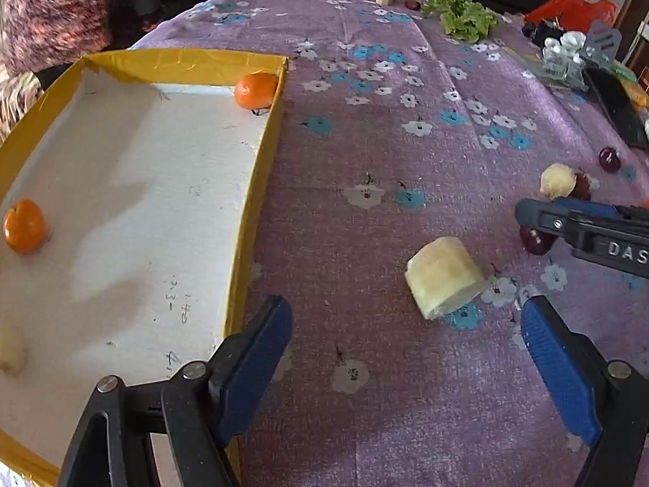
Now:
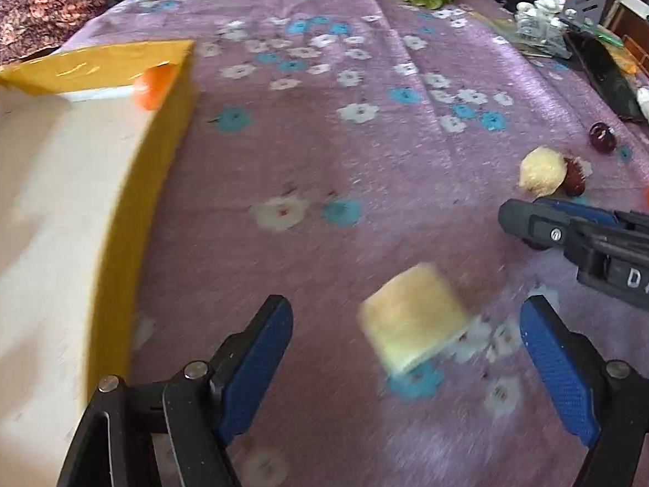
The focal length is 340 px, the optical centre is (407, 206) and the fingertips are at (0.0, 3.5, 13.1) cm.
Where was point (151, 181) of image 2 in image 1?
[266, 162]
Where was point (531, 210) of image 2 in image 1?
[540, 206]
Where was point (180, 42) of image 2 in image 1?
[276, 57]
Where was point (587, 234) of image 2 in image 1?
[577, 219]
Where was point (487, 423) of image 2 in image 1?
[513, 353]
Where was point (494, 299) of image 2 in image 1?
[519, 269]
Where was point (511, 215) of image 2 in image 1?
[524, 210]
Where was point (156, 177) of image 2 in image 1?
[267, 160]
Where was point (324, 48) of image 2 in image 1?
[385, 74]
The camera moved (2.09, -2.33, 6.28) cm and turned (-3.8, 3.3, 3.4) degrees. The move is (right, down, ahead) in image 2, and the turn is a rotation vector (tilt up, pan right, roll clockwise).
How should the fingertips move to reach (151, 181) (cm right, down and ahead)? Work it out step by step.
Same point in image 1: (266, 162)
Lens distortion: too large to triangulate
Depth by eye: about 12.9 cm
Right of the camera: about -12.3 cm
Down from the camera: about -1.2 cm
Offset = (right, down, depth) - fingertips = (-12.3, -1.2, 12.9) - (0.0, 3.5, 13.1) = (-12.3, -4.7, -0.2) cm
Between the fingers? no
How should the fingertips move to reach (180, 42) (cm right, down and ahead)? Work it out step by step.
Same point in image 1: (276, 57)
Lens distortion: too large to triangulate
Depth by eye: about 17.0 cm
Right of the camera: about -15.1 cm
Down from the camera: about -11.0 cm
Offset = (right, down, depth) - fingertips = (-15.1, -11.0, 17.0) - (0.0, 3.5, 13.1) = (-15.1, -14.5, 3.9) cm
Between the fingers? no
